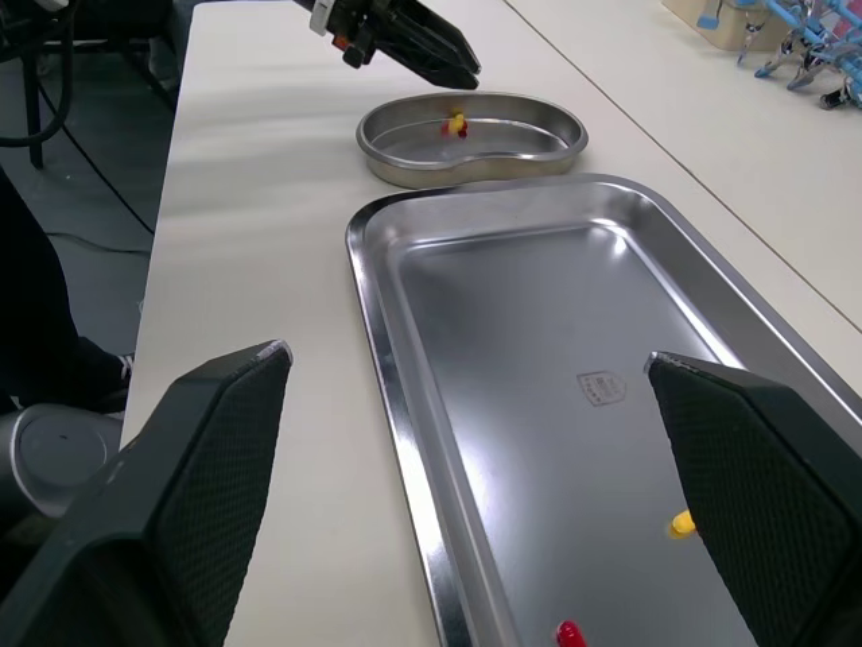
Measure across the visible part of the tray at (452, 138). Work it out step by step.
Real size ≈ 17.6 cm
Edges: (362, 148), (580, 125)
Size in pixels = √((580 − 362)² + (148 − 125)²) = 219 px
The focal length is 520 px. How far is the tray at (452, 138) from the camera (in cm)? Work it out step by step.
Depth = focal length × real size ÷ size in pixels = 520 × 17.6 ÷ 219 = 41.8 cm
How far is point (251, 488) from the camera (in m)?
0.079
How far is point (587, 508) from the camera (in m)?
0.225
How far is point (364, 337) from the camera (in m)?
0.292
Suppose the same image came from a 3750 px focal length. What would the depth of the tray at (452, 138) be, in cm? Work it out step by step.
Depth = focal length × real size ÷ size in pixels = 3750 × 17.6 ÷ 219 = 301.4 cm
